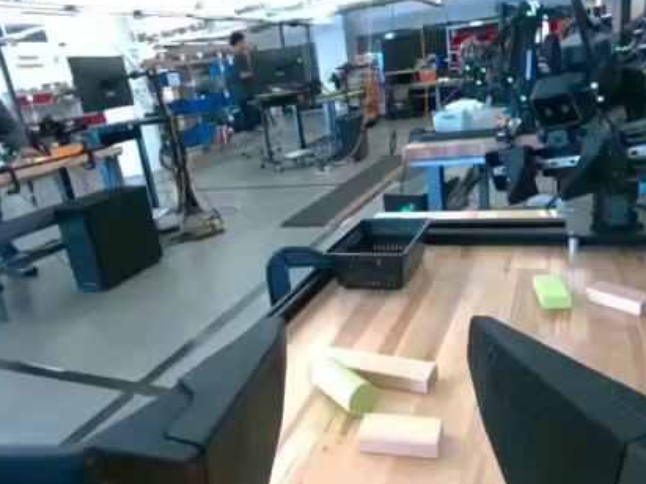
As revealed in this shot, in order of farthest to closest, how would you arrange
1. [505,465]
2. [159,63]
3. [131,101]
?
[159,63], [131,101], [505,465]

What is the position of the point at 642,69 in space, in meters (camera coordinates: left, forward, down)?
(-0.321, 0.503, -0.173)

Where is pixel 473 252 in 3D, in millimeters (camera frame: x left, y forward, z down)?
(-215, 717, 15)

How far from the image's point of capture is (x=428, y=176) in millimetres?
1788

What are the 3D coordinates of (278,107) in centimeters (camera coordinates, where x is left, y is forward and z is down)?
(43.8, 517.4, -135.0)

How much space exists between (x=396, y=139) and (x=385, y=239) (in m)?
4.276

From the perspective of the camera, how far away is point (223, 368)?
7.9 cm

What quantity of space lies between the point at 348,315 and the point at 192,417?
1.723 ft

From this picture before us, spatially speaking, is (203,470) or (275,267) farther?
(275,267)

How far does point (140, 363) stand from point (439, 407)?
6.992 feet

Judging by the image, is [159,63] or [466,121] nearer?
[466,121]

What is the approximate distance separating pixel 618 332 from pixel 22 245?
12.908ft

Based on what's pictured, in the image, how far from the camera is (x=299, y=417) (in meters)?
0.414

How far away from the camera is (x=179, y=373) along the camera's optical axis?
2155 millimetres

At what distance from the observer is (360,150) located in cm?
497.7

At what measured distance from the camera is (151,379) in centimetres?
213.4

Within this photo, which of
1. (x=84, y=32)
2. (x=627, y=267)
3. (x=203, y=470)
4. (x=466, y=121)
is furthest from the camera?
(x=84, y=32)

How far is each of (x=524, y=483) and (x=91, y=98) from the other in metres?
4.024

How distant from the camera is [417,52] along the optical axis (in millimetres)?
4718

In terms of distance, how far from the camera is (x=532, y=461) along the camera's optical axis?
0.079 meters

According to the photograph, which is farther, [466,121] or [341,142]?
[341,142]

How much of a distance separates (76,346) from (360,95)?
337.1 centimetres

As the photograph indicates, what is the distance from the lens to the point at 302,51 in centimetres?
485.2
